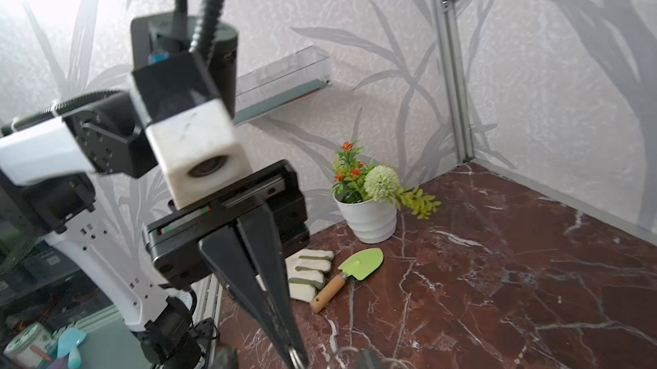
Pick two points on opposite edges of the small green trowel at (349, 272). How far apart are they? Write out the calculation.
Actual size ≈ 18.0 cm
Edges: (311, 301), (381, 250)
Apparent size = √((381 − 311)² + (301 − 250)²) = 87 px
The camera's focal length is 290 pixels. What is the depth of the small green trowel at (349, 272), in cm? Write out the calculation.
Distance from the camera = focal length × actual size / apparent size = 290 × 18.0 / 87 = 60.0 cm
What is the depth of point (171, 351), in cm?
49.8
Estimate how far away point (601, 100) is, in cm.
44.9
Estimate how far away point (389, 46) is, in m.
0.704
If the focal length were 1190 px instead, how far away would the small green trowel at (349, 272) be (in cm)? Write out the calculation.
Distance from the camera = focal length × actual size / apparent size = 1190 × 18.0 / 87 = 246.2 cm
